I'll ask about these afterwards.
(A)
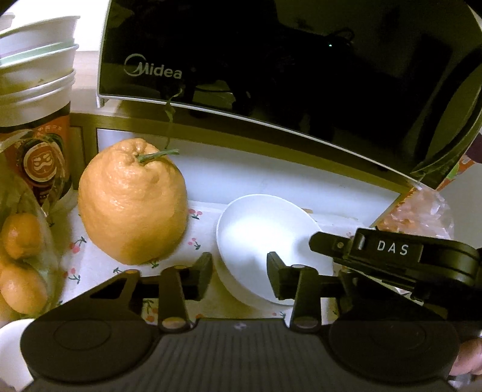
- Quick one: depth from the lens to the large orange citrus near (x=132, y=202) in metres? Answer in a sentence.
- The depth is 0.133 m.
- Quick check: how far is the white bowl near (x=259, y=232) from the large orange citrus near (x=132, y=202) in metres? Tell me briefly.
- Somewhere around 0.127 m.
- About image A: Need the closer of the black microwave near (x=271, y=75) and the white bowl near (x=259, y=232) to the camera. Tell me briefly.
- The black microwave, it seems.
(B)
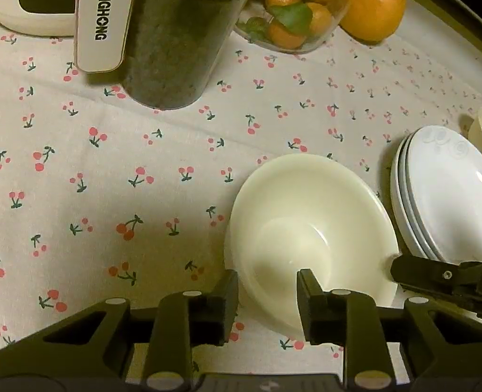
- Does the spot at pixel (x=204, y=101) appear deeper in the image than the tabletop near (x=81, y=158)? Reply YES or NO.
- YES
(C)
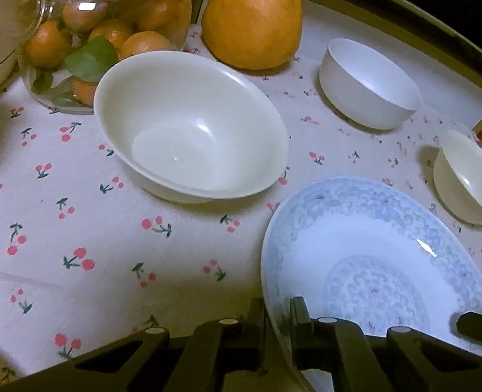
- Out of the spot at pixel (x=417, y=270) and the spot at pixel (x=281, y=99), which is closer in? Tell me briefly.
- Should be the spot at pixel (x=417, y=270).
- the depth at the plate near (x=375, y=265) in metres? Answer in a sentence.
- The plate near (x=375, y=265) sits about 0.205 m away.
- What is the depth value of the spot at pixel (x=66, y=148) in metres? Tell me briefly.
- Approximately 0.195 m.
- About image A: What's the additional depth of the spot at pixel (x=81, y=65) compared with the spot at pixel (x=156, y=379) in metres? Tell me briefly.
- Close to 0.202 m.
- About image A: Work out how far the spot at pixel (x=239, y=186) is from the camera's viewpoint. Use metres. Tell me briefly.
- 0.266 m.
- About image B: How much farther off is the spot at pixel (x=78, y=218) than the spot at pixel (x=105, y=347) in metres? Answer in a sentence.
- The spot at pixel (x=78, y=218) sits 0.131 m further back.
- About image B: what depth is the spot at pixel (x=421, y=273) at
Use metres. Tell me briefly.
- Maybe 0.177 m.
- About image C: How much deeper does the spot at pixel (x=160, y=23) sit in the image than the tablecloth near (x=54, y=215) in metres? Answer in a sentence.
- I'd say 0.060 m.
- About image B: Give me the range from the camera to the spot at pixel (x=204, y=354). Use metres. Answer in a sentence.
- Its depth is about 0.195 m.
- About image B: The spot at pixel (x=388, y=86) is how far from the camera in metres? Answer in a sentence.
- Its depth is about 0.392 m.
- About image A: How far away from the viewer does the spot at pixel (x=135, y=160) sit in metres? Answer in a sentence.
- It's 0.135 m away.
